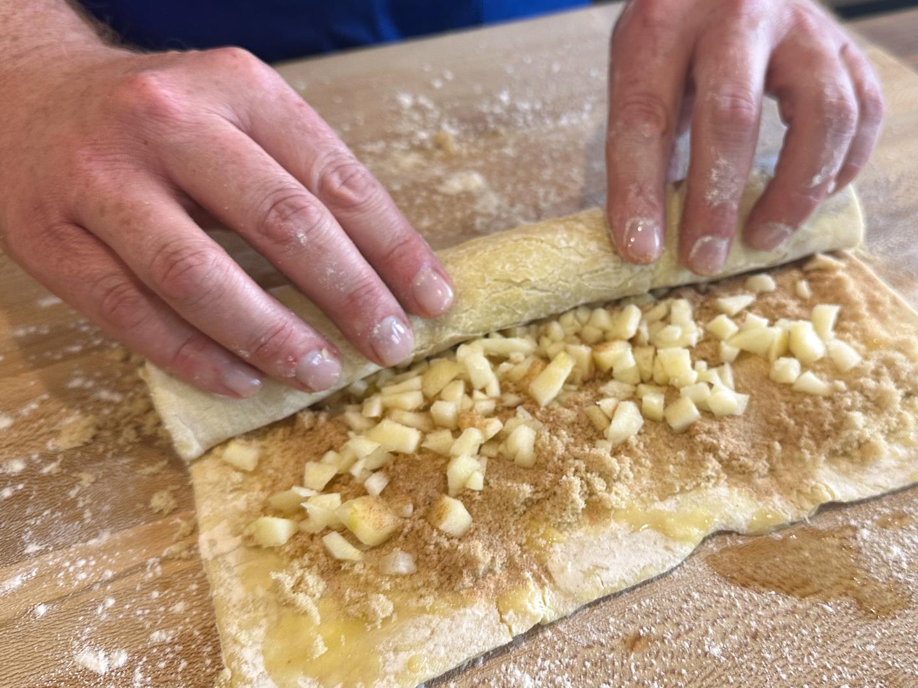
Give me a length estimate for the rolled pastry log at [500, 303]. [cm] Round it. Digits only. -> 26
